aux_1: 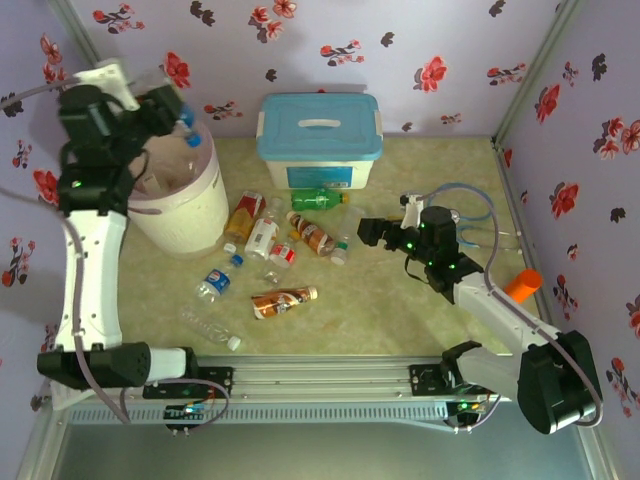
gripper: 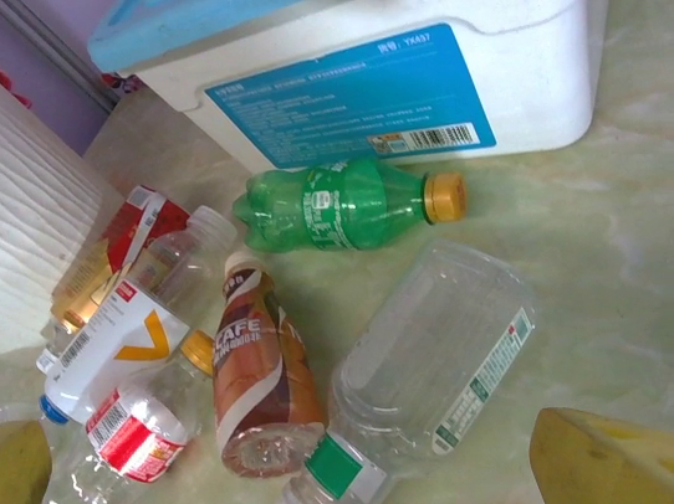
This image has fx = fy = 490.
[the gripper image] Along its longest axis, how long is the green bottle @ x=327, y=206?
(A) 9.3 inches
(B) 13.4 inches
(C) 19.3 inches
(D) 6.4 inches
(D)
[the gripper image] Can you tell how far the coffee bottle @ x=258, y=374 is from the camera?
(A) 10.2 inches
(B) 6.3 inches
(A)
